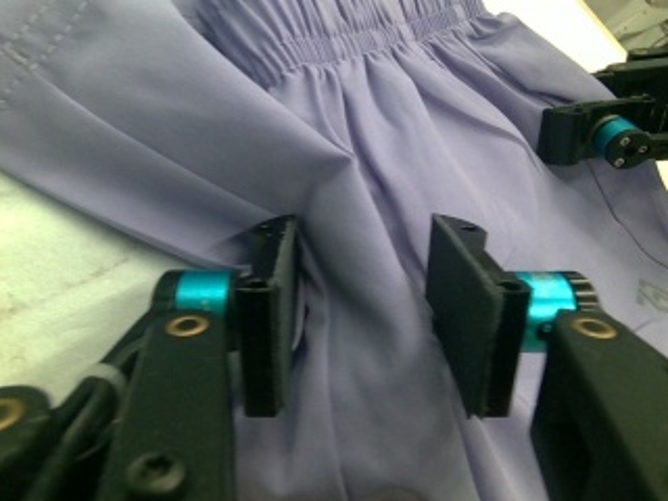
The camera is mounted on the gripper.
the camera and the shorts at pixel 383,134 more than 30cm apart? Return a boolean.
False
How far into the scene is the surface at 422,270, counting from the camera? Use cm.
Its depth is about 11.1cm.
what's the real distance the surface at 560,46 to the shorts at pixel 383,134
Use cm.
Somewhere around 26.2cm.
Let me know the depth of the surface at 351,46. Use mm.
135mm.
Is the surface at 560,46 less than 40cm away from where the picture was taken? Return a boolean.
True
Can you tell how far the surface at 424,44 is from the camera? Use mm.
I'd estimate 164mm.
